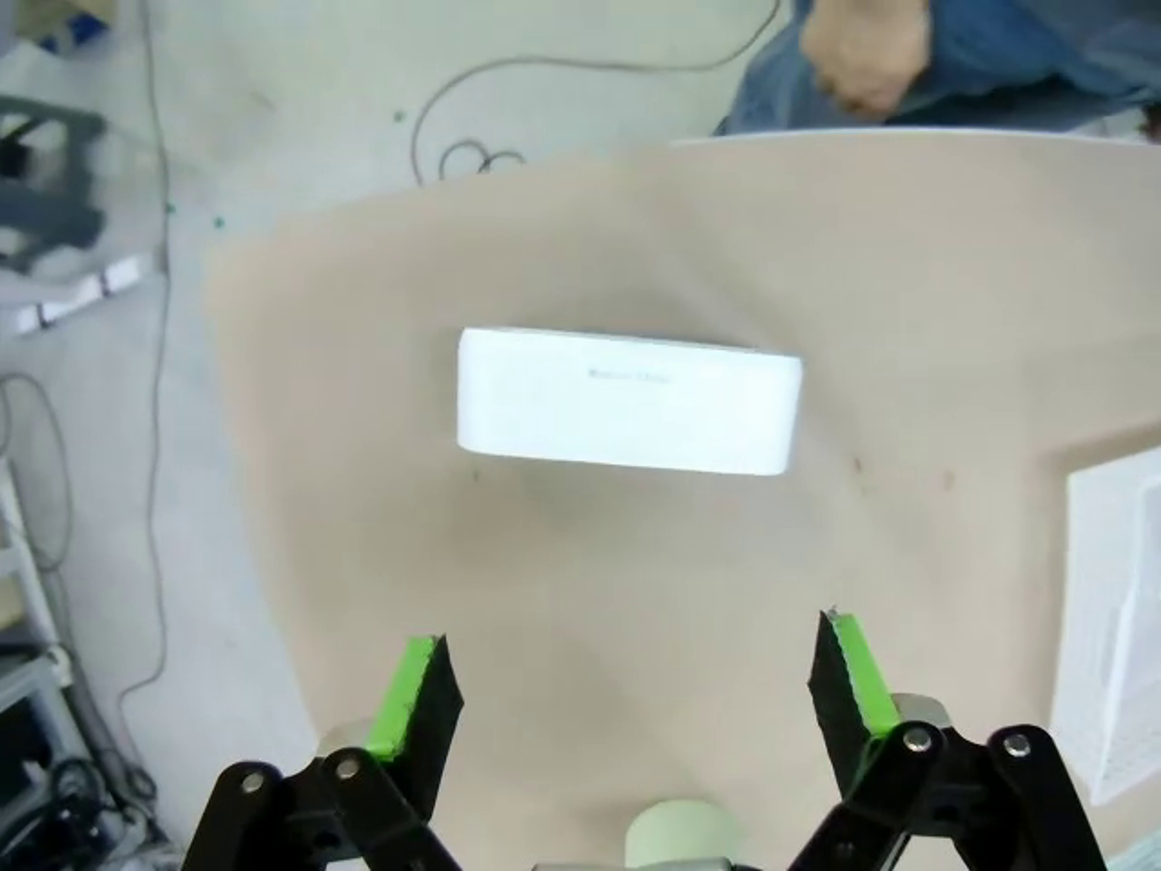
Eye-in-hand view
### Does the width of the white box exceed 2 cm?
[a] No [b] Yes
b

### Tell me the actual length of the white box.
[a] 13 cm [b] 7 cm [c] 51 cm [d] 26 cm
a

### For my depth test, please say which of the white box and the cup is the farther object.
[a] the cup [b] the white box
a

